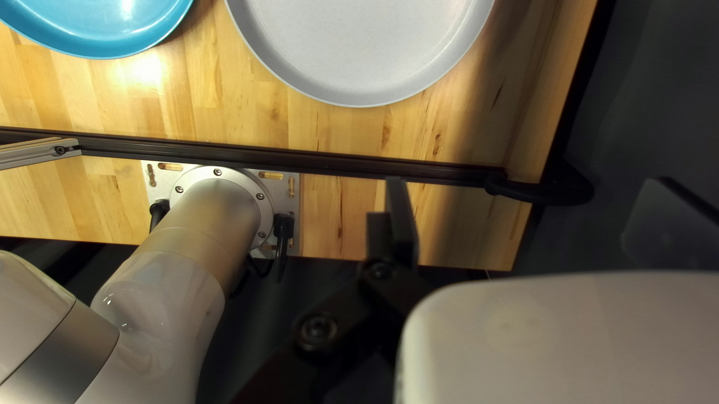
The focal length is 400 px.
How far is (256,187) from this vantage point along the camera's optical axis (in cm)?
47.2

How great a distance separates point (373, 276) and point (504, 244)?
0.457 metres

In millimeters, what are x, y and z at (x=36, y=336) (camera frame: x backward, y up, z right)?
(-218, -75, -175)

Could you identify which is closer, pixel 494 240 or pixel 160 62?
pixel 160 62

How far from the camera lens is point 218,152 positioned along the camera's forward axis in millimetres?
456

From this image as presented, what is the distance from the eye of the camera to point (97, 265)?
0.642 meters

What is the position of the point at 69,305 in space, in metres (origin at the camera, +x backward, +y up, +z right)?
(-0.237, -0.063, -0.171)

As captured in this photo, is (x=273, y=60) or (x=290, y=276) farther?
(x=290, y=276)

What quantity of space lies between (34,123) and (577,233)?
0.645m

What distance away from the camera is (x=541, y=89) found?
0.418 meters

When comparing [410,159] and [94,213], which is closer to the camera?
[410,159]

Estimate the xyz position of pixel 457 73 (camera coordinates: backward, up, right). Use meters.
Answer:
(-0.411, 0.131, 0.106)

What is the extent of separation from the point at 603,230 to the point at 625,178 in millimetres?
63

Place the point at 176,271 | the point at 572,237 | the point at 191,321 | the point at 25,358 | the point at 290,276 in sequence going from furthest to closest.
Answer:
the point at 290,276 > the point at 572,237 > the point at 176,271 > the point at 191,321 > the point at 25,358

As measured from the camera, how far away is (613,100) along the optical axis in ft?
1.414

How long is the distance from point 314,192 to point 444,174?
156mm

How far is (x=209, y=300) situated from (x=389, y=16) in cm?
30.9

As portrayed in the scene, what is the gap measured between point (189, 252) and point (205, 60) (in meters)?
0.203

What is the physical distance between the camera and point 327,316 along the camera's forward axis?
0.313ft

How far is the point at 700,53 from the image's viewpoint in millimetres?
343

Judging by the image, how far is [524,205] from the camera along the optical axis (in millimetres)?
485

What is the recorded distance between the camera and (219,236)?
380 millimetres

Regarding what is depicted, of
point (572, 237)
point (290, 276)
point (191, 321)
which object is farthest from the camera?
point (290, 276)
